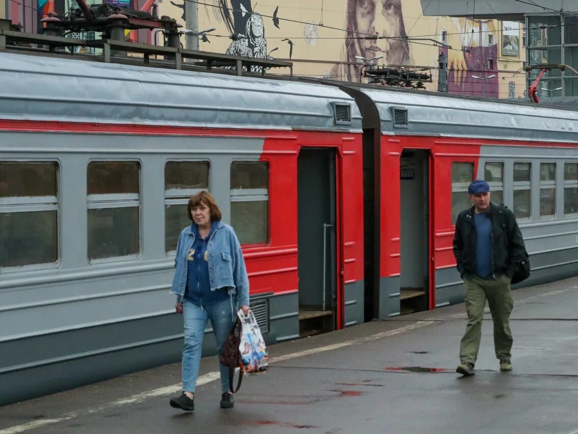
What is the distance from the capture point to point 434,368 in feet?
46.4

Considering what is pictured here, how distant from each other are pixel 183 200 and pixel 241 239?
129 centimetres

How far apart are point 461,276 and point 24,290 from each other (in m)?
3.68

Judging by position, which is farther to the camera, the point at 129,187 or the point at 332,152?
the point at 332,152

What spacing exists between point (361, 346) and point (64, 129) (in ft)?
15.4

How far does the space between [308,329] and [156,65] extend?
4080 mm

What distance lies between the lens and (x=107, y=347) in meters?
13.1

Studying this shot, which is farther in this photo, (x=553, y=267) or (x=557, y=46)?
(x=557, y=46)

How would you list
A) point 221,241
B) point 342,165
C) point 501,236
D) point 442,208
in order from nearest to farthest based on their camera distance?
1. point 221,241
2. point 501,236
3. point 342,165
4. point 442,208

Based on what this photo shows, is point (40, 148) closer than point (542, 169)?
Yes

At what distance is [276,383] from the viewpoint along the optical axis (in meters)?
13.1

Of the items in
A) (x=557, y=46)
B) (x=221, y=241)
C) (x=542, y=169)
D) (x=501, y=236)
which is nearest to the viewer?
(x=221, y=241)

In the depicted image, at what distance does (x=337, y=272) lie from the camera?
1787 centimetres

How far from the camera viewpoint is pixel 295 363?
14577mm

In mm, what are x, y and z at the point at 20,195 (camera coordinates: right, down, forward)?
(-1952, -155, 11971)

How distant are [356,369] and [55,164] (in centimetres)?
334

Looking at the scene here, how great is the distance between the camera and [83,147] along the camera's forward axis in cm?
1279

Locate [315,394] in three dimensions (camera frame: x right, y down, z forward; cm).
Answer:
(20, 134, 1242)

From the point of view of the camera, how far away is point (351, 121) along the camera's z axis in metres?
18.0

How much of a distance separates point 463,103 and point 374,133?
3.51 m

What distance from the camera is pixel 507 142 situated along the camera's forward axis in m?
23.5

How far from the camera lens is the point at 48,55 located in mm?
13175

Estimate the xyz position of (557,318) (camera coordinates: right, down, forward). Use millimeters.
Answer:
(3034, 1147, 18574)
